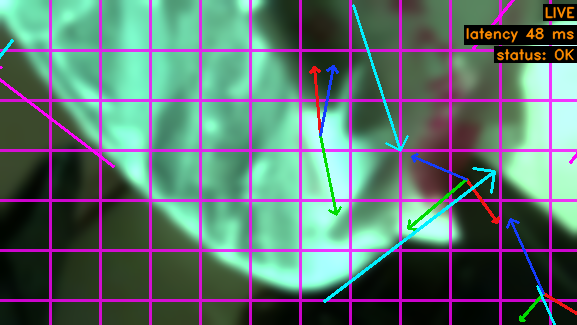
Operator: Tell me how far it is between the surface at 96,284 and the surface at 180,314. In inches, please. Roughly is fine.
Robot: 8 inches.
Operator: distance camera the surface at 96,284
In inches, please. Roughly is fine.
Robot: 32 inches.
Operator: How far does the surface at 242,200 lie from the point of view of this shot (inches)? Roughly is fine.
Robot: 12 inches.
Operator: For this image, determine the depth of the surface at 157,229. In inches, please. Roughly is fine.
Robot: 35 inches.
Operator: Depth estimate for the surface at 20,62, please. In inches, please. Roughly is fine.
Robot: 25 inches.
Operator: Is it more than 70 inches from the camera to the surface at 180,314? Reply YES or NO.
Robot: NO.
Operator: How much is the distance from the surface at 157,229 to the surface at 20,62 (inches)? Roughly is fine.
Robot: 16 inches.
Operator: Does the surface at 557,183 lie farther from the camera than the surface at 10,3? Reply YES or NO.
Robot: YES.
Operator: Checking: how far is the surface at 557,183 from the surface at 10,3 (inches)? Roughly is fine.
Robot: 18 inches.
